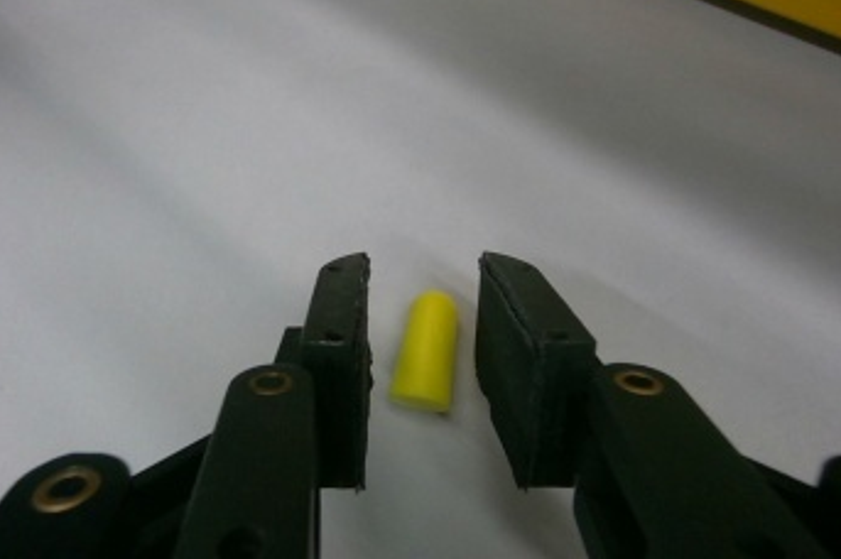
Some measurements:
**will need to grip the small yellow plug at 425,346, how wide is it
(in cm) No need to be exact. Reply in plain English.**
A grasp on the small yellow plug at 425,346 requires a jaw opening of about 1cm.

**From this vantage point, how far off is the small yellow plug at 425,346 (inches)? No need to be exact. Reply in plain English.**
In camera coordinates, the small yellow plug at 425,346 has a depth of 4in.

